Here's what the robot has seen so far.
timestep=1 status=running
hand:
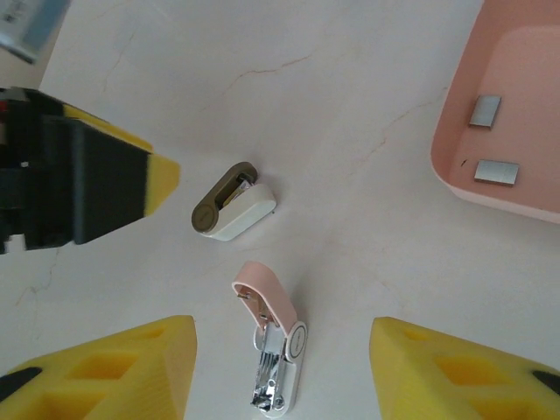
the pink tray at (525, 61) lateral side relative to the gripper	Right.
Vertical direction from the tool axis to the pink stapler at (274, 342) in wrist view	Down.
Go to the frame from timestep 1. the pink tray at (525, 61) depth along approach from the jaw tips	159 mm.
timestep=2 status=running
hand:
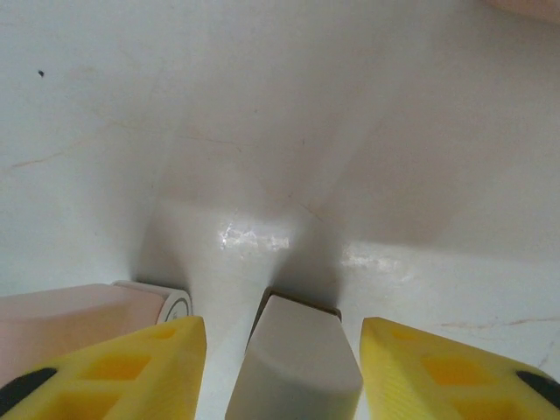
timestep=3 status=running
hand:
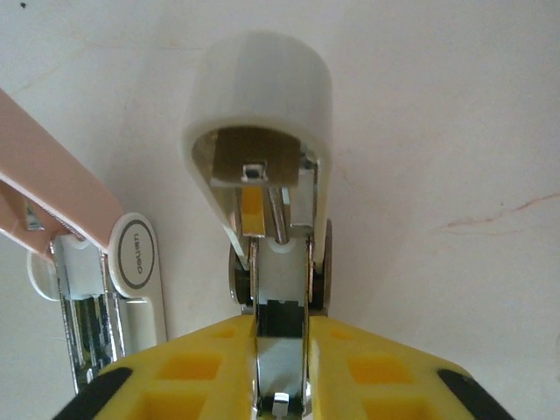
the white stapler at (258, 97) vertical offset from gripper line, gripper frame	65 mm up.
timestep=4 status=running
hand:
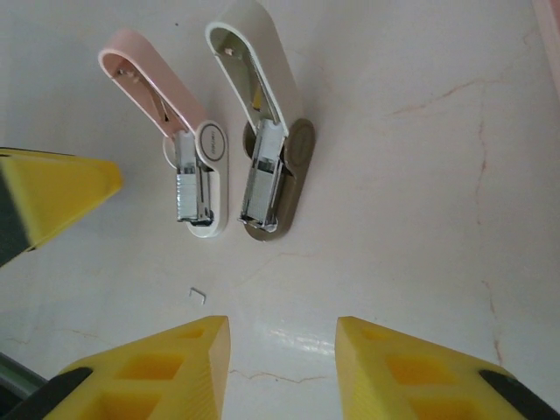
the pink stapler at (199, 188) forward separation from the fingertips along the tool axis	108 mm.
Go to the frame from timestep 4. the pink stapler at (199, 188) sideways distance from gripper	46 mm to the left.
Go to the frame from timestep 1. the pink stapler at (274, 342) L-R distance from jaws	5 mm to the left.
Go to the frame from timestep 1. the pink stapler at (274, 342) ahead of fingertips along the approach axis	90 mm.
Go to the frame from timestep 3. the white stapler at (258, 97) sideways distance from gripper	4 mm to the left.
